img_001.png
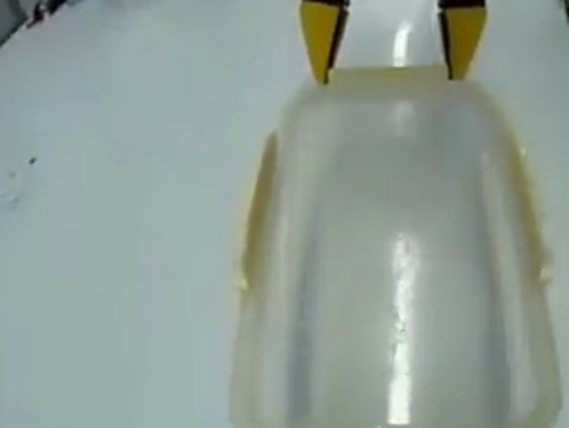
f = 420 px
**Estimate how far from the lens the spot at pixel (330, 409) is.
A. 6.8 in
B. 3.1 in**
A

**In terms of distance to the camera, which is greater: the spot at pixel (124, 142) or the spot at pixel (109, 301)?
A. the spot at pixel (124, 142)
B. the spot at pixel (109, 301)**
A

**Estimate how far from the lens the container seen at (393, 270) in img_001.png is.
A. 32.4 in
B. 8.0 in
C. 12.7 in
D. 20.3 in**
B

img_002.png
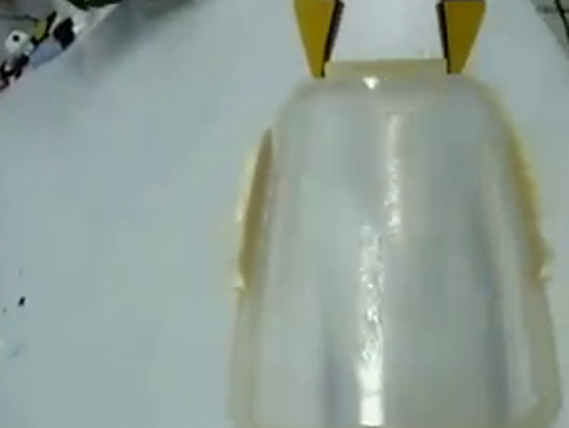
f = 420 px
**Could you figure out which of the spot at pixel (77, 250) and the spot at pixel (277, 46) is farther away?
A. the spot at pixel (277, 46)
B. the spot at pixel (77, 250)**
A

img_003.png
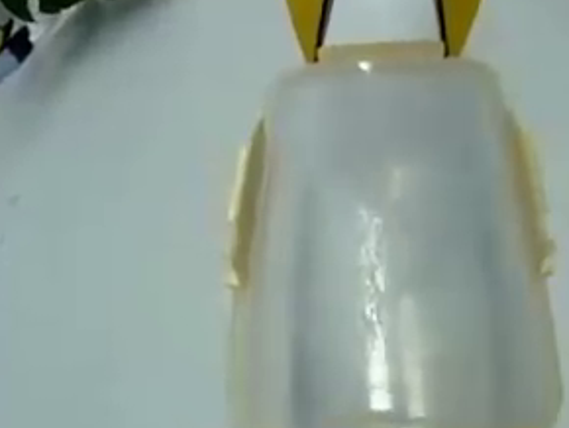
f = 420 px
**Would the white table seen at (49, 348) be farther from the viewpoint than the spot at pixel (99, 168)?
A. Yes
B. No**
B

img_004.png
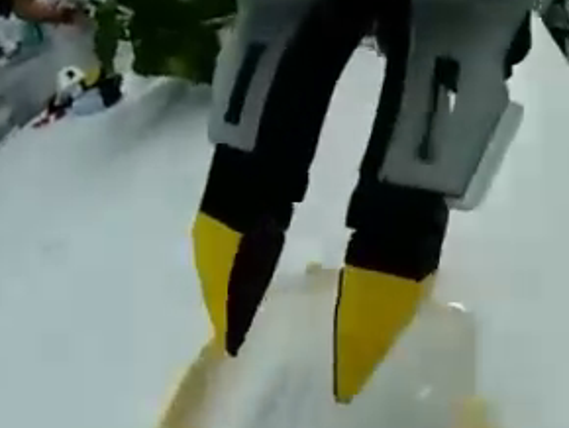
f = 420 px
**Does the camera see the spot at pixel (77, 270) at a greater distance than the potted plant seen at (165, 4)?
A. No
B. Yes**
A

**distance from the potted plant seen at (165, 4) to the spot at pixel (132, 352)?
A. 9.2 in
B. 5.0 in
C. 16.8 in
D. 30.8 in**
C

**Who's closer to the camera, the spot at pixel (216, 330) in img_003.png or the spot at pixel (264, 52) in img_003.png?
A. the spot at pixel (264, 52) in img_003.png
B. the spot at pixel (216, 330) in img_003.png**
B

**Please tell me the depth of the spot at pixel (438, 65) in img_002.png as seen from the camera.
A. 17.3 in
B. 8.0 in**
B

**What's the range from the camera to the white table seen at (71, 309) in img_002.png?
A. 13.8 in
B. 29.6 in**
A

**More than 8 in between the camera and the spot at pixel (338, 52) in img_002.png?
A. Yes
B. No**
A

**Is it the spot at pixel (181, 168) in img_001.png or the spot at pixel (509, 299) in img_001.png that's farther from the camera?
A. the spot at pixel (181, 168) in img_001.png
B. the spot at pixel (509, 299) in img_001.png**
A

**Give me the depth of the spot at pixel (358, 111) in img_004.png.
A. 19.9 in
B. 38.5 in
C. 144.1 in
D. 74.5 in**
A

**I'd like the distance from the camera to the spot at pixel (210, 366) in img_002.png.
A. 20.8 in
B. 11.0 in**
B

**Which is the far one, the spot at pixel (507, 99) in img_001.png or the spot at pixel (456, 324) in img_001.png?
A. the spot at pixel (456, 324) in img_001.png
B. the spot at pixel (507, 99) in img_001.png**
B

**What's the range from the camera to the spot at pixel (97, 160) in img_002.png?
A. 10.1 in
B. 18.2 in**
B

